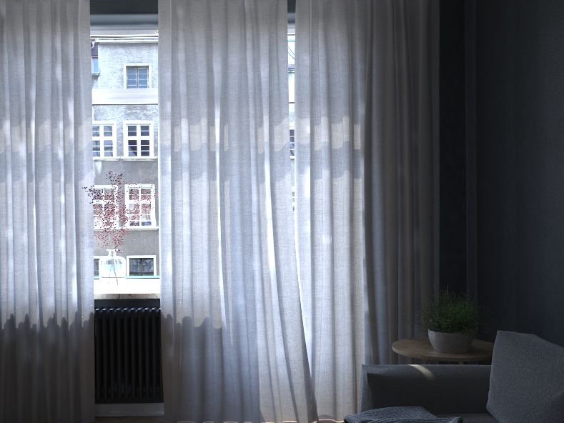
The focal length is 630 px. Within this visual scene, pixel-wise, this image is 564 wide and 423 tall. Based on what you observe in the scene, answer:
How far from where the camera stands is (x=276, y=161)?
13.4ft

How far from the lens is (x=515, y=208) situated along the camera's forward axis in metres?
3.48

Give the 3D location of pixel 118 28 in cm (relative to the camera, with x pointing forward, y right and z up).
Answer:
(451, -116, 129)

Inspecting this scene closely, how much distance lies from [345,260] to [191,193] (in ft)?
3.58

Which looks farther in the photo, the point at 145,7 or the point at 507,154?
the point at 145,7

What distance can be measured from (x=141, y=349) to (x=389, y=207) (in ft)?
6.17

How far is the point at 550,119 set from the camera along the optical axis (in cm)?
306

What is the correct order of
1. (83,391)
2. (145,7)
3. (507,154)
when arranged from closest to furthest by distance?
(507,154)
(83,391)
(145,7)

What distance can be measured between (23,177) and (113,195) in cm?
61

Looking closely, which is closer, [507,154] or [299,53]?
[507,154]

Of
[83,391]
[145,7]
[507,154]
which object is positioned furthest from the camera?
[145,7]

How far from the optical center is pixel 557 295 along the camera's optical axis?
2.97m

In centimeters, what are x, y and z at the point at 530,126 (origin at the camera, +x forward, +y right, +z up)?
(329, 128, 43)

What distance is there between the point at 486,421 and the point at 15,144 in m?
3.22

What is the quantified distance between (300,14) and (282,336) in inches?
82.1

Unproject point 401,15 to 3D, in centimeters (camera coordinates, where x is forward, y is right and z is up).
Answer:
(414, 77, 126)

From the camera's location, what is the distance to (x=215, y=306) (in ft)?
13.3

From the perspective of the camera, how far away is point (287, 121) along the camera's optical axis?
4153 mm

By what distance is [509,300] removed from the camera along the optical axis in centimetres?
357

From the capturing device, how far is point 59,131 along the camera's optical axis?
4.11 m

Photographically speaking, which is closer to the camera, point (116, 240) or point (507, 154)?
point (507, 154)

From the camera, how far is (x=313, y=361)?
4.08m

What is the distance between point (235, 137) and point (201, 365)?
150 cm
